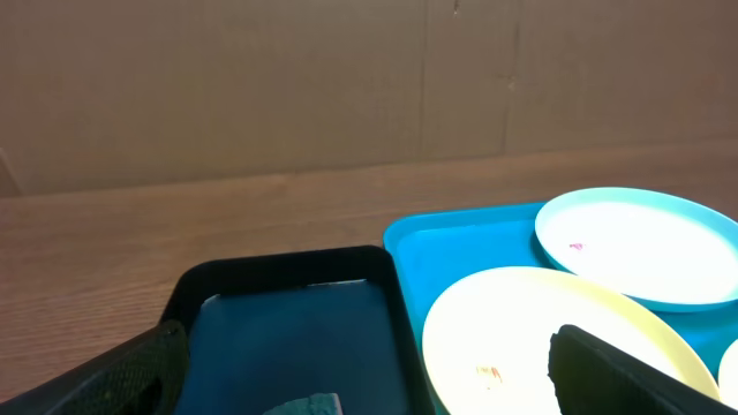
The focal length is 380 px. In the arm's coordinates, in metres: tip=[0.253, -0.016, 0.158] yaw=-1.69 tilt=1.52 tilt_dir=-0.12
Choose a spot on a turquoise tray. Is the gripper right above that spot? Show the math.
Turquoise tray: pixel (444, 246)
Where the gripper would land: below the picture
Error right in the picture ~ 0.077 m
Error up in the picture ~ 0.274 m
Picture right, in the arm's axes = (cos(yaw), sin(yaw)) = (cos(-1.69), sin(-1.69)) = (-0.119, -0.993)
Picture up, in the arm's axes = (-sin(yaw), cos(yaw)) = (0.993, -0.119)
Move = error right * picture right + error up * picture up = 0.077 * (-0.119, -0.993) + 0.274 * (0.993, -0.119) = (0.263, -0.109) m
Goal = tip + move = (0.253, -0.016) + (0.263, -0.109) = (0.516, -0.125) m
Distance to move = sqrt(0.263**2 + (-0.109)**2) = 0.285 m
Lined up (within 0.02 m)? 0.285 >= 0.02, so no
